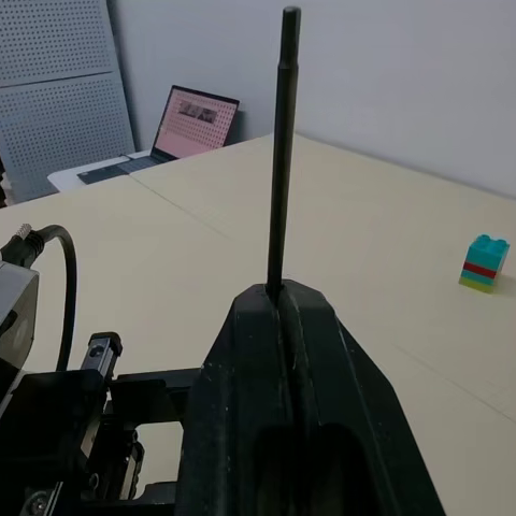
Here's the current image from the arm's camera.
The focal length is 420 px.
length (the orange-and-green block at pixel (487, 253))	5 centimetres
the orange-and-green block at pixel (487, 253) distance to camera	41 centimetres
